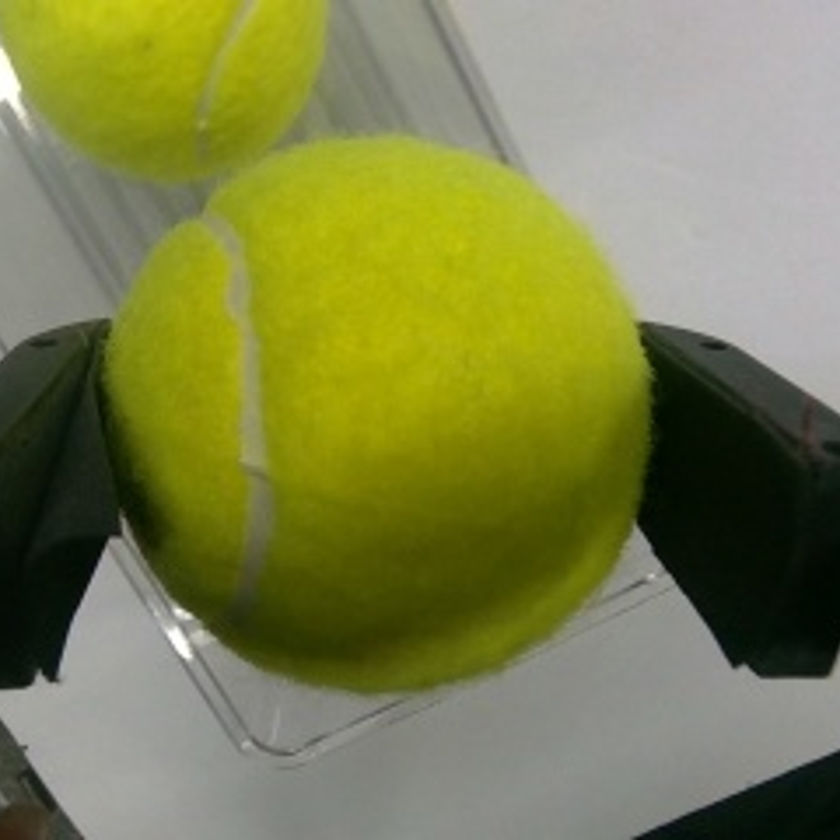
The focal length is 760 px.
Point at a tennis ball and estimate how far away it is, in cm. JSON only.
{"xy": [379, 376], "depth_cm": 7.8}
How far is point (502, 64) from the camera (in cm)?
19.4
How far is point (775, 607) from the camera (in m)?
0.080
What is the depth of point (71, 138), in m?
0.150
